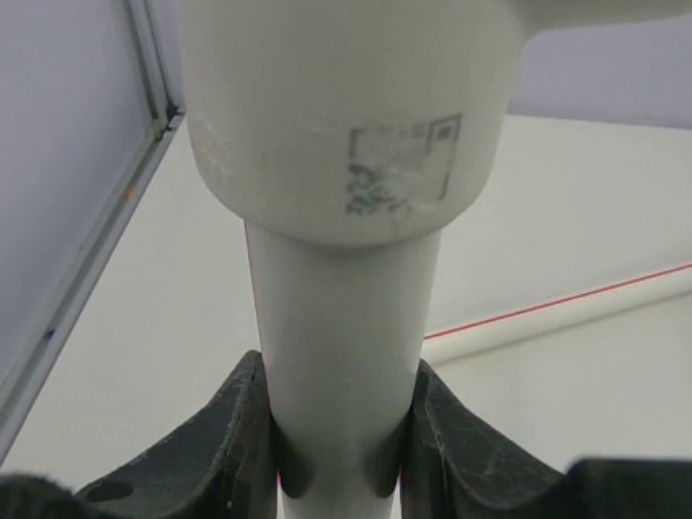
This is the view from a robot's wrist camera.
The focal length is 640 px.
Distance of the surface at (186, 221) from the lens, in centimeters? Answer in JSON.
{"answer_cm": 58}
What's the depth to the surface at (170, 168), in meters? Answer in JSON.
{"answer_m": 0.63}
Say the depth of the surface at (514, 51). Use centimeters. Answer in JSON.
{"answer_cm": 6}
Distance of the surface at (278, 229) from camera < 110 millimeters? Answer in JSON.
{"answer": true}
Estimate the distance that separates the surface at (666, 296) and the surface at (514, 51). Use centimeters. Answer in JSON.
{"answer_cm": 51}
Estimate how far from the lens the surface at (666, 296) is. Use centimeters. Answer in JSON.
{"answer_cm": 51}
